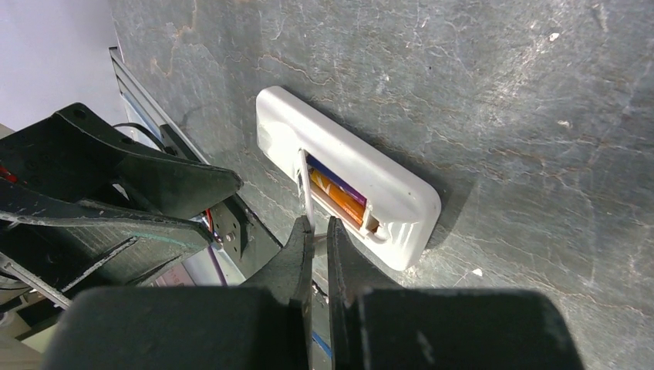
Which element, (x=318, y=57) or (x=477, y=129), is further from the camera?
(x=318, y=57)

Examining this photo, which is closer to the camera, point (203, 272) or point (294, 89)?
point (294, 89)

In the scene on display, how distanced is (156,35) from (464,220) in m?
0.357

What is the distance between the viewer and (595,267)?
0.366ft

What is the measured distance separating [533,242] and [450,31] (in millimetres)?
84

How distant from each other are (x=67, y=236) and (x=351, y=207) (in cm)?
14.6

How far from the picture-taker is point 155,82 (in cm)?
40.7

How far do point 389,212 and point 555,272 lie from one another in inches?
2.57

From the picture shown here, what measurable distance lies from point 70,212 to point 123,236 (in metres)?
0.025

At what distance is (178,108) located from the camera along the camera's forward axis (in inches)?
14.80

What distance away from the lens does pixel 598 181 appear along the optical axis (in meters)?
0.102

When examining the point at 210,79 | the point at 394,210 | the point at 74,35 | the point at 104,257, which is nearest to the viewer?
the point at 394,210

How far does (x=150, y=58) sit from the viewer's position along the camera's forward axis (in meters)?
0.388

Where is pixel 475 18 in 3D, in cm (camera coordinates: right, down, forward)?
(5.1, -5.6, 11.2)

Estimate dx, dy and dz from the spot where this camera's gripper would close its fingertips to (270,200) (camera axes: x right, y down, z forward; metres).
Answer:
(-0.045, -0.005, 0.132)

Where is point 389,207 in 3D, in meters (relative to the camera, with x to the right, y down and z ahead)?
(0.028, 0.010, 0.147)

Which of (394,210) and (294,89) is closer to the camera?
(394,210)

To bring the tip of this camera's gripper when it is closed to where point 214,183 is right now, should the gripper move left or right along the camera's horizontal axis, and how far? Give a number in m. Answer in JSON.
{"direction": "left", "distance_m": 0.071}

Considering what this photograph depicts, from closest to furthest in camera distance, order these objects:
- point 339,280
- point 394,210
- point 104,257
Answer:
point 339,280
point 394,210
point 104,257

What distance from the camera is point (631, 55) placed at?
87 millimetres

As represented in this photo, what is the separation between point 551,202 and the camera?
0.115 m

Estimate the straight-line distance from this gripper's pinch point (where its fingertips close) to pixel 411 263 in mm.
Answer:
46

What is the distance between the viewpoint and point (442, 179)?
0.476ft

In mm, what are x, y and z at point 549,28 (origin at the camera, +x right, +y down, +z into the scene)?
(66, -47, 98)

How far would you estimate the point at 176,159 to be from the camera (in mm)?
216

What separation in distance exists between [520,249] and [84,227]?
7.82 inches

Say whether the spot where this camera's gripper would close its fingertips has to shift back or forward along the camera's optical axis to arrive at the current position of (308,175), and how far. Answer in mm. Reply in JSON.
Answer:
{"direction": "forward", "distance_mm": 33}
